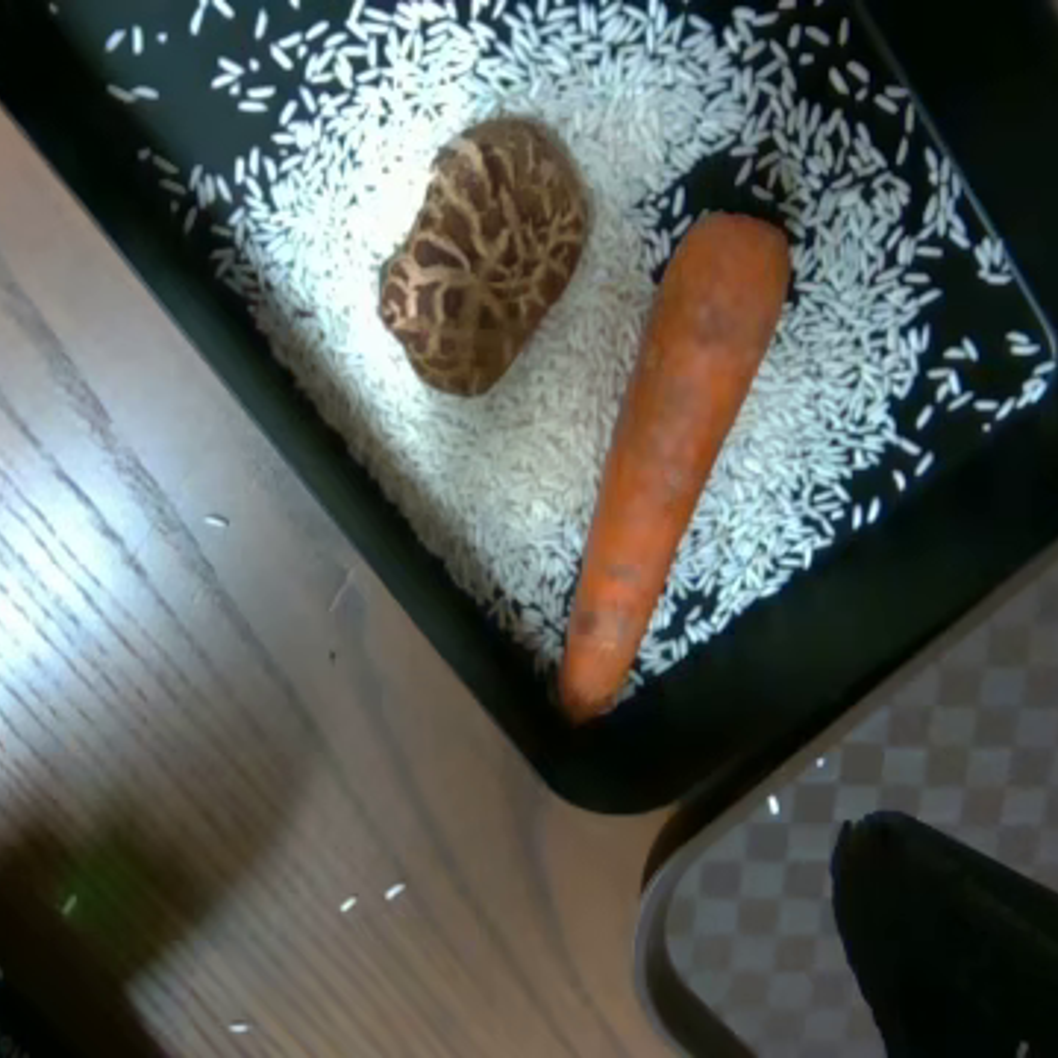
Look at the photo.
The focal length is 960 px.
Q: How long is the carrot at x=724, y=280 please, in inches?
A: Approximately 5.3 inches
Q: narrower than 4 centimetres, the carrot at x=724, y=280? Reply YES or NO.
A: YES
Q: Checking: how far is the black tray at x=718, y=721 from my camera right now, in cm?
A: Approximately 26.2 centimetres
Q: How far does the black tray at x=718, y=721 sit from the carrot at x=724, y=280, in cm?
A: Approximately 11.8 centimetres
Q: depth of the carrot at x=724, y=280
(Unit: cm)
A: Approximately 22.1 centimetres
